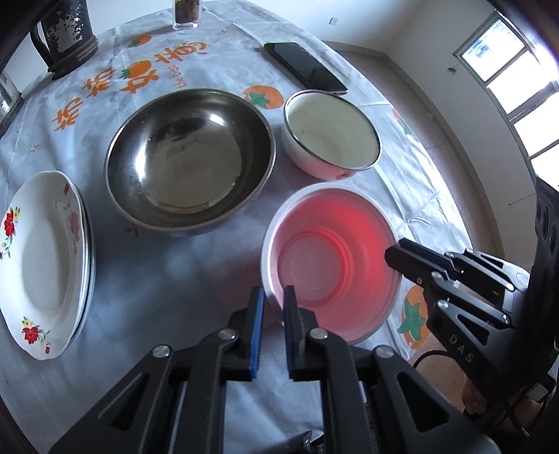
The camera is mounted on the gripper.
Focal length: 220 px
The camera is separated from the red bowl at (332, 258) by 0.183 metres.
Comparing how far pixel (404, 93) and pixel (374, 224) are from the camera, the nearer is pixel (374, 224).
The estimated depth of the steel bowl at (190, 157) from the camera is 0.165 metres.
